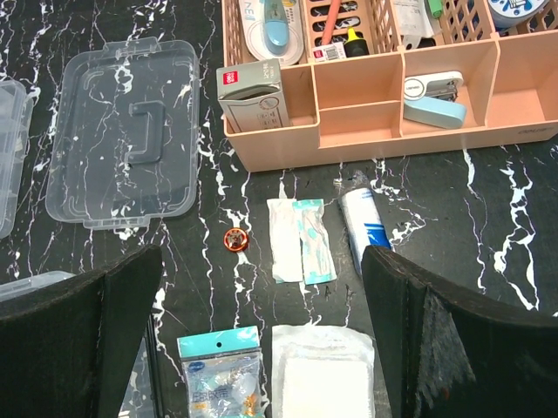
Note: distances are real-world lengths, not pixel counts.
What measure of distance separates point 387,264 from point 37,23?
60.0 cm

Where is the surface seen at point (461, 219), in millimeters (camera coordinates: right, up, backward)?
(184, -7, -345)

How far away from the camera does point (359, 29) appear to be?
1.345 ft

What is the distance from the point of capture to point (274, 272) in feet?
1.129

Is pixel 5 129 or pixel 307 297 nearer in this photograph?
pixel 307 297

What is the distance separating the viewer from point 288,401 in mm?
308

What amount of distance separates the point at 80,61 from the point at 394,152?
0.406 meters

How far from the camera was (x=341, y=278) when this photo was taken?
34.4 cm

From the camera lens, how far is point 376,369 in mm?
319

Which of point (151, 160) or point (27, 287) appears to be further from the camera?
point (151, 160)

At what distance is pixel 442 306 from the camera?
8.1 cm

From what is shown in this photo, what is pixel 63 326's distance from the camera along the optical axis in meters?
0.078

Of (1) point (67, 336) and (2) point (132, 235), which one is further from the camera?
(2) point (132, 235)

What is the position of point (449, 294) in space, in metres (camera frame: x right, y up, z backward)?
(0.044, -0.021, -0.087)

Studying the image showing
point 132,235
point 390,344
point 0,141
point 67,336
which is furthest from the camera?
point 0,141

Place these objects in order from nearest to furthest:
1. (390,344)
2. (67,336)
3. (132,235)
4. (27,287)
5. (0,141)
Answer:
(67,336) → (390,344) → (27,287) → (132,235) → (0,141)

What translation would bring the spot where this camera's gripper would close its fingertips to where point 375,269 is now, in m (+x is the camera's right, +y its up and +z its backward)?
(0.045, -0.005, 0.019)

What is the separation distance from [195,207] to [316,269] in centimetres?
14.9

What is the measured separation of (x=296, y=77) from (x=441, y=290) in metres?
0.275

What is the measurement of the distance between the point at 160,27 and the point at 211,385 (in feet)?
1.453

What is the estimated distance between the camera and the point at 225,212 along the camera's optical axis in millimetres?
377

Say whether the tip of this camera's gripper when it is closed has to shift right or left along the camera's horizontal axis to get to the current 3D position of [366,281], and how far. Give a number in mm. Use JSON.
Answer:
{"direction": "right", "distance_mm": 44}

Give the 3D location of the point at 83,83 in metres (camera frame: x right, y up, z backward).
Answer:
(-0.258, 0.170, -0.446)

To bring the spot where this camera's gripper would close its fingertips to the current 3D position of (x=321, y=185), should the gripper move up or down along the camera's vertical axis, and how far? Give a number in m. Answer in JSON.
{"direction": "up", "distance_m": 0.045}

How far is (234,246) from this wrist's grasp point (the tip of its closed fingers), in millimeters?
215

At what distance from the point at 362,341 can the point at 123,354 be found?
26.1 centimetres

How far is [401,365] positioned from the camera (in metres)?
0.105
